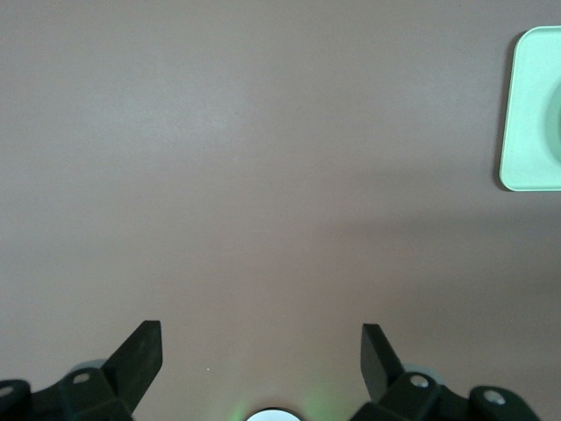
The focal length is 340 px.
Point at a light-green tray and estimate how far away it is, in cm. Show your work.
Location: (530, 160)
Endpoints: (530, 31), (530, 190)
Apparent size = 190 - 31 = 159 px
Actual size ≈ 26.2 cm
Distance = focal length * actual size / apparent size = 340 * 26.2 / 159 = 56.0 cm
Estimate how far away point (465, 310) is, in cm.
64.6
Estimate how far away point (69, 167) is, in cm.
60.9
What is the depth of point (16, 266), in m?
0.649
